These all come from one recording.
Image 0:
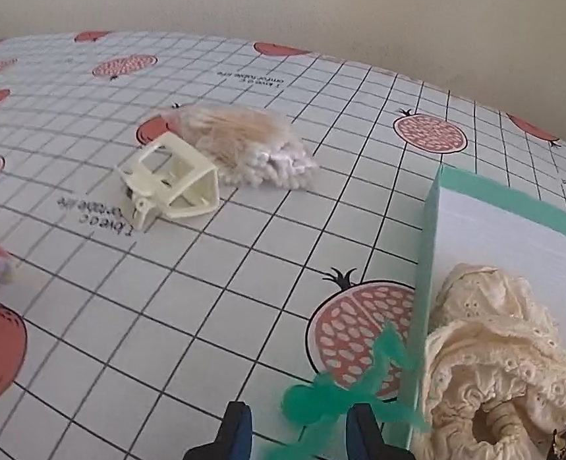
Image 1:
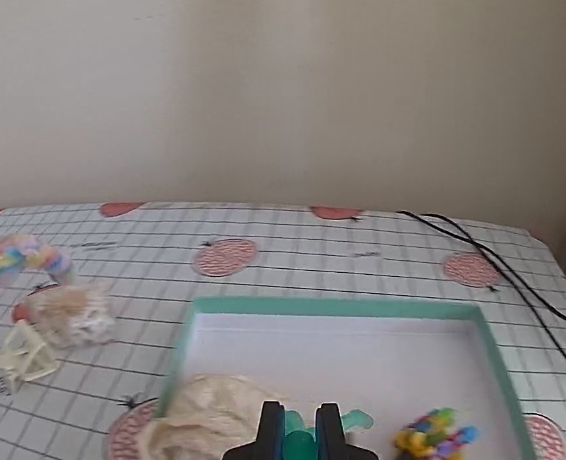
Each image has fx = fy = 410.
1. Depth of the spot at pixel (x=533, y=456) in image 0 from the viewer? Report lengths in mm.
104 mm
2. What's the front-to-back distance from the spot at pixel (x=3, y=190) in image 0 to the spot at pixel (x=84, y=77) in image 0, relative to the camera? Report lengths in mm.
142 mm
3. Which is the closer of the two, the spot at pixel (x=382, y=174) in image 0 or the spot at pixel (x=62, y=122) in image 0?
the spot at pixel (x=382, y=174) in image 0
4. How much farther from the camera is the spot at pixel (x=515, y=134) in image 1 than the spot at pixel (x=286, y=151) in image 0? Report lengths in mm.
232 mm
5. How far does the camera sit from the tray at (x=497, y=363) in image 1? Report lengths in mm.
247 mm
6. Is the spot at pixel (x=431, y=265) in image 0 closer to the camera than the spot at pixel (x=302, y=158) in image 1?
yes
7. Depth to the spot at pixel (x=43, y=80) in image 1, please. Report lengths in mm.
532 mm
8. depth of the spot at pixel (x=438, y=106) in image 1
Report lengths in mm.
476 mm
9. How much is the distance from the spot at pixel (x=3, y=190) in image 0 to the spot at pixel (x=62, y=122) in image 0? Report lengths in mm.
93 mm
